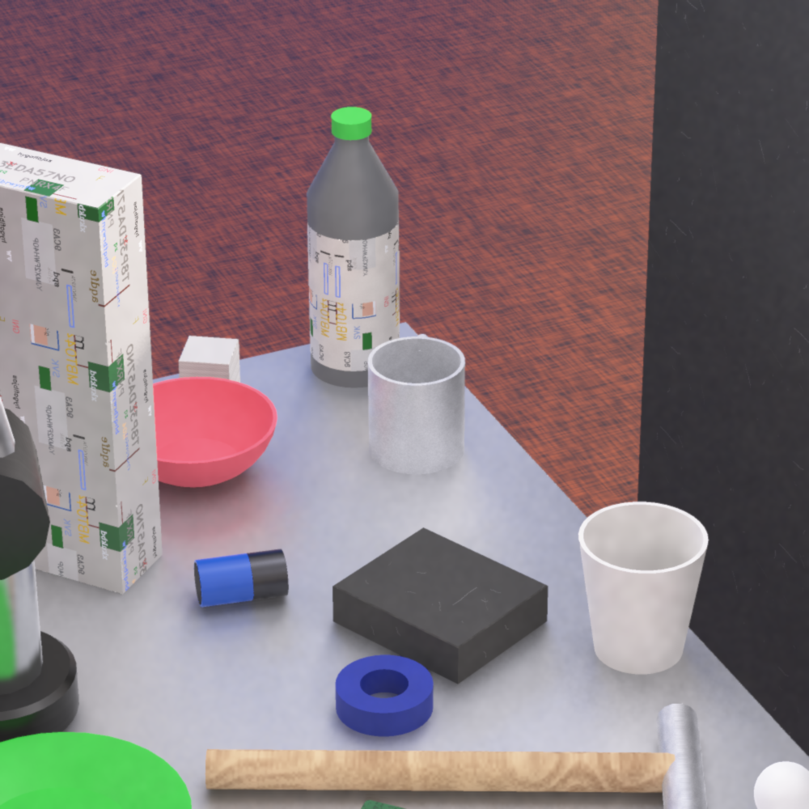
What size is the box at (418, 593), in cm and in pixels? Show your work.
Real size ≈ 11.9 cm
Edge pixels: (364, 566), (517, 642)
Apparent size = √((517 - 364)² + (642 - 566)²) = 171 px
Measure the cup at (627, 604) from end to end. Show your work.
Real size ≈ 11.5 cm
Edge pixels: (613, 668), (651, 502)
Apparent size = √((651 - 613)² + (668 - 502)²) = 170 px
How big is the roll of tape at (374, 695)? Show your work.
Real size ≈ 6.3 cm
Edge pixels: (336, 695), (433, 695)
Apparent size = 433 - 336 = 97 px
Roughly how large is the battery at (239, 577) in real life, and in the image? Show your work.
Real size ≈ 6.3 cm
Edge pixels: (195, 583), (286, 571)
Apparent size = √((286 - 195)² + (583 - 571)²) = 92 px
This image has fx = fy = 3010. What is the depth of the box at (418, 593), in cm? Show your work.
Depth = focal length · real size / apparent size = 3010 · 11.9 / 171 = 209.5 cm
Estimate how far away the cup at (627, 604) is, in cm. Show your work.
Depth = focal length · real size / apparent size = 3010 · 11.5 / 170 = 203.6 cm
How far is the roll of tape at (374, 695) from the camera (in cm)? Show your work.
Depth = focal length · real size / apparent size = 3010 · 6.3 / 97 = 195.5 cm
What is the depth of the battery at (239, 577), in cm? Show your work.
Depth = focal length · real size / apparent size = 3010 · 6.3 / 92 = 206.1 cm
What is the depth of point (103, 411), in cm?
202.5
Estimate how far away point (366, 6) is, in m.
4.48
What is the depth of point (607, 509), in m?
2.02
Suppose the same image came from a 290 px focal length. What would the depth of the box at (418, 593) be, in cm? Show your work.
Depth = focal length · real size / apparent size = 290 · 11.9 / 171 = 20.2 cm
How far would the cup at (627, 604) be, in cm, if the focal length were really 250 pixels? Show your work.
Depth = focal length · real size / apparent size = 250 · 11.5 / 170 = 16.9 cm
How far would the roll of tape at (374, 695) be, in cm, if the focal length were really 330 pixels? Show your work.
Depth = focal length · real size / apparent size = 330 · 6.3 / 97 = 21.4 cm
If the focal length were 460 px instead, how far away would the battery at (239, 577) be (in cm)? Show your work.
Depth = focal length · real size / apparent size = 460 · 6.3 / 92 = 31.5 cm
